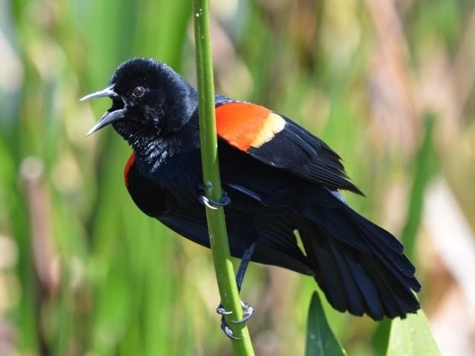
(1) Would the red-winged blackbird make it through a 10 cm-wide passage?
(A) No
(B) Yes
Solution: (B)
